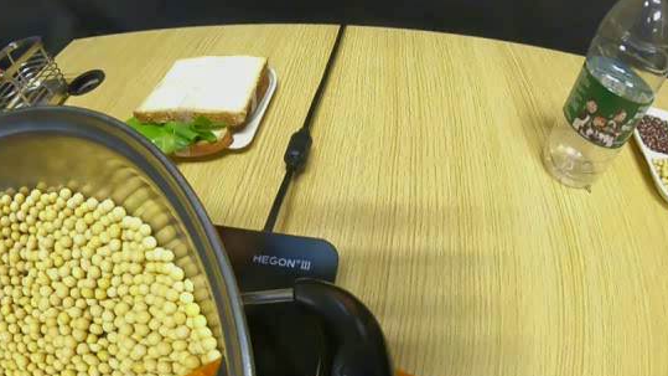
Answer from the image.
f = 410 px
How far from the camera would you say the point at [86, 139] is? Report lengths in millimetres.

158 millimetres

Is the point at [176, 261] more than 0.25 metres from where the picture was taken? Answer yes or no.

No

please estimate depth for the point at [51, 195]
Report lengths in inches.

7.4 inches

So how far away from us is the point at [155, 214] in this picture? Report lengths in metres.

0.177 metres

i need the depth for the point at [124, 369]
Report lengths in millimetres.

148 millimetres

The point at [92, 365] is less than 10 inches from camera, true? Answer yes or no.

Yes

